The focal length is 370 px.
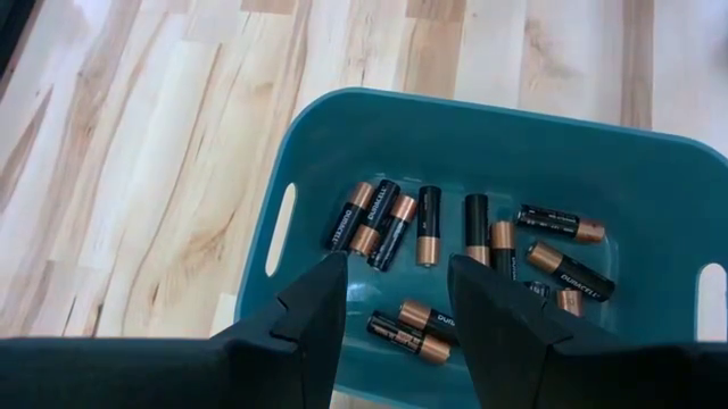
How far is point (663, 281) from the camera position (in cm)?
18.6

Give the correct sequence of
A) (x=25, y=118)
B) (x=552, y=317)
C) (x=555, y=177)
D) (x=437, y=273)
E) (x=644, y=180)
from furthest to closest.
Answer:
(x=25, y=118) → (x=437, y=273) → (x=555, y=177) → (x=644, y=180) → (x=552, y=317)

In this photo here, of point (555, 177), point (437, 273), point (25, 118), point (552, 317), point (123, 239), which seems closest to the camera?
point (552, 317)

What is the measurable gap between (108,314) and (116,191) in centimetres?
8.6

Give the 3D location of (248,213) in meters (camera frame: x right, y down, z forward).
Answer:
(-0.081, 0.002, 0.252)

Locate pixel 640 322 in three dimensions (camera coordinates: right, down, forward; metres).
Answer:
(0.145, 0.059, 0.193)

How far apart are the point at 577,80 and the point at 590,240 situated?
0.114m

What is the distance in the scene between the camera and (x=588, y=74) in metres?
0.253

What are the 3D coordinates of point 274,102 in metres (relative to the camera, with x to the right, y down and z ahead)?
(-0.068, -0.078, 0.269)

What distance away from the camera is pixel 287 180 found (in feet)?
0.588

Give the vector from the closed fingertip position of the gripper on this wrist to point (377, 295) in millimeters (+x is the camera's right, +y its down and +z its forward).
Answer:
(-4, 34, 119)

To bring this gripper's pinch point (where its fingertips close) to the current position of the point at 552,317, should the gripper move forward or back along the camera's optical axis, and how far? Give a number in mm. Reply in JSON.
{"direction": "back", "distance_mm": 43}

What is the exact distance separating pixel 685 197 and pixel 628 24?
0.511 ft

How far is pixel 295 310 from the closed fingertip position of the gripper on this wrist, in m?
0.047

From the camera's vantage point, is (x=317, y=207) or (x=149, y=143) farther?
(x=149, y=143)

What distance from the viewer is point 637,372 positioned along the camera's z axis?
4.1 centimetres

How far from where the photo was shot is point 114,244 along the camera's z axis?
255 millimetres

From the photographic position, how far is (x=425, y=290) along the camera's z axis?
0.227 metres

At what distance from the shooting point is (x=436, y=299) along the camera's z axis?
22.5 centimetres

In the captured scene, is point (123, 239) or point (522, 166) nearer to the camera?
point (522, 166)

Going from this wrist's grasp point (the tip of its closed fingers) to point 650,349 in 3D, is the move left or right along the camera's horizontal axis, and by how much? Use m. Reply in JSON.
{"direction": "right", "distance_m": 0.021}

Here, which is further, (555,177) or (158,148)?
(158,148)

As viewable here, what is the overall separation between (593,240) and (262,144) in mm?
223

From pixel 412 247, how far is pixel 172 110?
20.5cm

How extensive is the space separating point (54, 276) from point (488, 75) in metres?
0.335

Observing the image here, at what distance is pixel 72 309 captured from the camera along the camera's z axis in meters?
0.247

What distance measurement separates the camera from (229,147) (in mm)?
265
